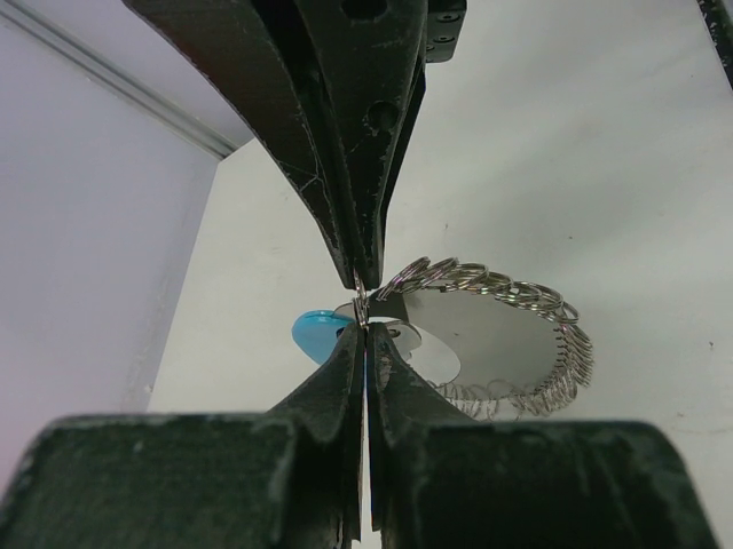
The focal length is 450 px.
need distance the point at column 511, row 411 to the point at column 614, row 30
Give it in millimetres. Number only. 307
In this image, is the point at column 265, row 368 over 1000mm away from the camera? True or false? False
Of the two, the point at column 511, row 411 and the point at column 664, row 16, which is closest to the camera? point at column 511, row 411
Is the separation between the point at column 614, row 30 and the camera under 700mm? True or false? True
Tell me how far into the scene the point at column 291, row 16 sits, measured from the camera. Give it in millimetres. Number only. 80
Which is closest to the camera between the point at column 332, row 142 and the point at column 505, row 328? point at column 332, row 142
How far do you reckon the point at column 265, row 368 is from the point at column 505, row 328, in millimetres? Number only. 353
